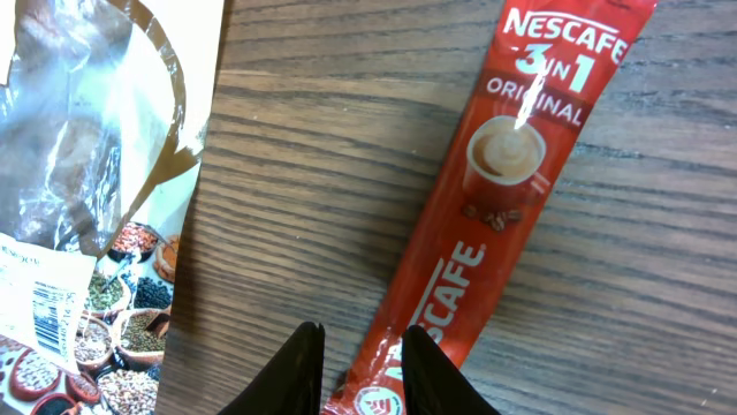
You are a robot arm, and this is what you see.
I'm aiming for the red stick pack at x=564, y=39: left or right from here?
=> right
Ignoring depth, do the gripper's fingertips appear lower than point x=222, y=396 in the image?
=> no
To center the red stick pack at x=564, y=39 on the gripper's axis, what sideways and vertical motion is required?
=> right 4.8 cm and up 7.0 cm
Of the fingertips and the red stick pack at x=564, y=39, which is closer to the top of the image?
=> the red stick pack at x=564, y=39
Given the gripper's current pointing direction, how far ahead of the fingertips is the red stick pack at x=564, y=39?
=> 2.6 cm
